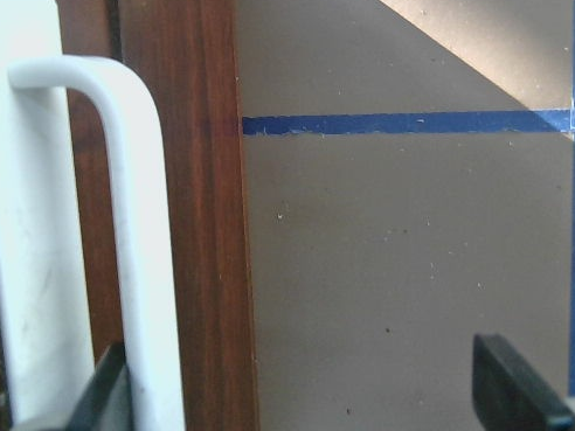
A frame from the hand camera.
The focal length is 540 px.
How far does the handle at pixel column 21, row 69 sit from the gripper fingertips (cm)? 10.9 centimeters.
